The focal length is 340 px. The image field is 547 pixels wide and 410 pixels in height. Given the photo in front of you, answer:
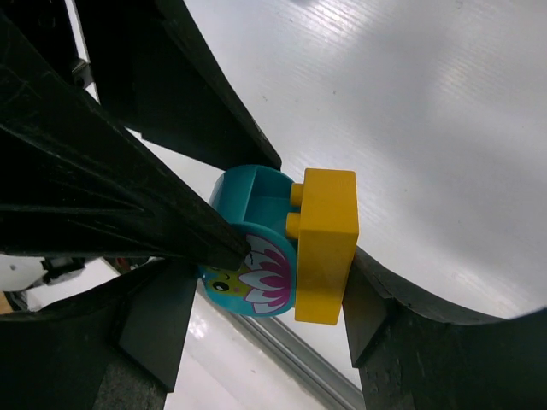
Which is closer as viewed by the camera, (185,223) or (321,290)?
(185,223)

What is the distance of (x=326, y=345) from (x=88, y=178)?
382mm

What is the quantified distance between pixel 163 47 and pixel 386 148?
233 millimetres

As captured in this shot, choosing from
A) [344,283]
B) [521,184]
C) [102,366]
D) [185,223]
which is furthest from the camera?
[521,184]

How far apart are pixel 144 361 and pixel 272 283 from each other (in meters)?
0.056

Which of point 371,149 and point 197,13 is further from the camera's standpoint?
point 197,13

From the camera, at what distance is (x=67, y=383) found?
62 millimetres

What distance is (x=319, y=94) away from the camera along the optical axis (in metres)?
0.316

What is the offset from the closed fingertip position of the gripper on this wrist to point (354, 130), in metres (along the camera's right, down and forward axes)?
(0.073, -0.086, 0.159)

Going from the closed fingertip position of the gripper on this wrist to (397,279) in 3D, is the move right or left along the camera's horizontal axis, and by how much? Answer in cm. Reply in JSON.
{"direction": "right", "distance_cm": 3.9}

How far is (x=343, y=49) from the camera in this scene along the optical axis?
0.958 ft

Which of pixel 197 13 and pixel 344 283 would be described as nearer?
pixel 344 283

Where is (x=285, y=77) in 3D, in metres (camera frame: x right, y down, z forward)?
(0.004, -0.123, 0.329)

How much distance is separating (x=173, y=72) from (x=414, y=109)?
224mm

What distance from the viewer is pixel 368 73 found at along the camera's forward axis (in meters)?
0.287

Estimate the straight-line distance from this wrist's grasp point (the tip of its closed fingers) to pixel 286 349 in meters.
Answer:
0.347

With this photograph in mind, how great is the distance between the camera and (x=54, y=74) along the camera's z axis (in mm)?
68

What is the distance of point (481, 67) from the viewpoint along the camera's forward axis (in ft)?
0.801

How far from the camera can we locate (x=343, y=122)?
312 mm

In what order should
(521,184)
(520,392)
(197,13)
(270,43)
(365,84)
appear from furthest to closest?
1. (197,13)
2. (270,43)
3. (365,84)
4. (521,184)
5. (520,392)

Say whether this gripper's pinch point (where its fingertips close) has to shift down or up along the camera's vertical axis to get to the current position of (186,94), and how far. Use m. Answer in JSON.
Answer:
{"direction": "up", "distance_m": 0.057}

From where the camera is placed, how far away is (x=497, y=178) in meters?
0.260

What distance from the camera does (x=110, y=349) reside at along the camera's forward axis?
0.073m

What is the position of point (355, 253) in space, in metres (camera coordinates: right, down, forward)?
(0.026, 0.018, 0.116)

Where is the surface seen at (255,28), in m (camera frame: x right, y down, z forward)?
(-0.026, -0.172, 0.330)

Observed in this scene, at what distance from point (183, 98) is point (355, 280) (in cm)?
8.7

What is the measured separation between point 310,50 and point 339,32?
31mm
